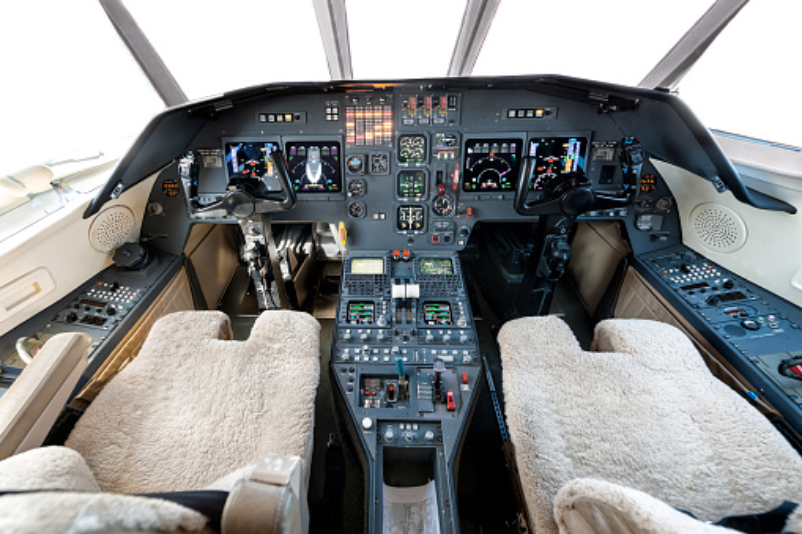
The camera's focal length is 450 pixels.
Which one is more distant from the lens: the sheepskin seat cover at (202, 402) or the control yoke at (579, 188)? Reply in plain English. Checking the sheepskin seat cover at (202, 402) against the control yoke at (579, 188), the farther from the camera turns out to be the control yoke.
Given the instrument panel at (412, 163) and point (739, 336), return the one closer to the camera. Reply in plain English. Looking at the instrument panel at (412, 163) and point (739, 336), what sits nearer the lens is point (739, 336).
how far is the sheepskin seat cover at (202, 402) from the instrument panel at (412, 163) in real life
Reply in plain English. In the real scene, the instrument panel at (412, 163) and the sheepskin seat cover at (202, 402) are separated by 85 cm, point to point.
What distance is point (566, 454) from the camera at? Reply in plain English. Relative to the camera, point (566, 454) sits at a depth of 78 cm.
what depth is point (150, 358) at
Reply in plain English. Point (150, 358) sits 92 cm from the camera.
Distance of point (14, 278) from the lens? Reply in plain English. The distance between the camera and point (14, 278) comes out to 97 cm.
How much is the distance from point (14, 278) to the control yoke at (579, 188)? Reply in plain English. The estimated distance from the control yoke at (579, 188) to point (14, 278) is 132 cm.
